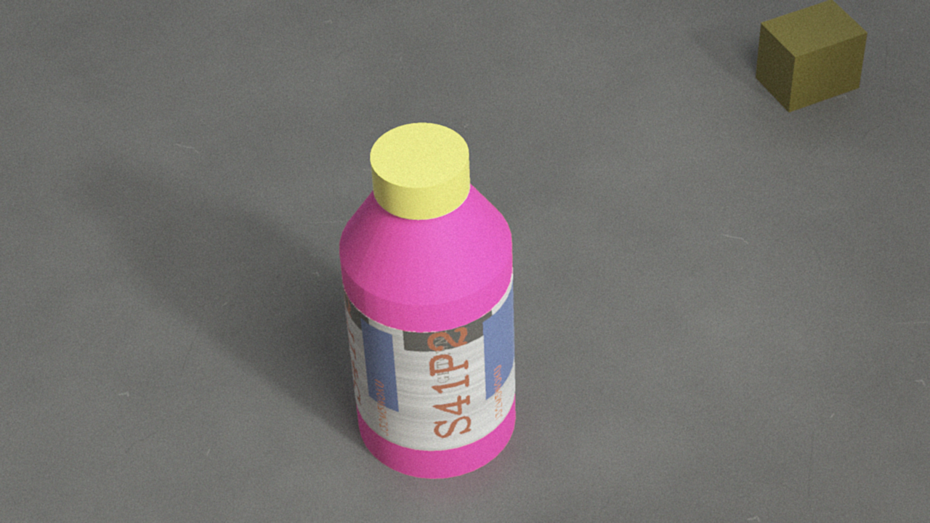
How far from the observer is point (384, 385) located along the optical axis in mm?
592

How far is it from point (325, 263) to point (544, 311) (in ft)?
0.287

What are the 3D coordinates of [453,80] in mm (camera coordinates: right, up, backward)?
(-5, 77, -773)

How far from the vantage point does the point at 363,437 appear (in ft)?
2.066

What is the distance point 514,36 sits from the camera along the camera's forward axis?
79.4cm

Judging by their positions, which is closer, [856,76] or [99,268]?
[99,268]

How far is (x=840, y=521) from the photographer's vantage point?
0.601 meters

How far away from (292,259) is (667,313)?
0.476ft

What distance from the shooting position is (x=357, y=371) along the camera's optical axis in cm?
60.4

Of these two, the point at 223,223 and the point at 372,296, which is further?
the point at 223,223

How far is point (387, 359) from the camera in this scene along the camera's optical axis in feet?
1.910

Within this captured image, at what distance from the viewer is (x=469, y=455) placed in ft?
2.017

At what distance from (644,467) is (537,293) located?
91 mm

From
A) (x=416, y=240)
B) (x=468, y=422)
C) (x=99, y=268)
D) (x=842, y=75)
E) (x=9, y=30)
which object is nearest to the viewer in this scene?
(x=416, y=240)

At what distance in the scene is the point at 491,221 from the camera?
22.47 inches

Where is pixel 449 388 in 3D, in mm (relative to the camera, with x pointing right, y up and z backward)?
(-5, -41, -588)

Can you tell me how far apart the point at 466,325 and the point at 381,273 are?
0.032 meters
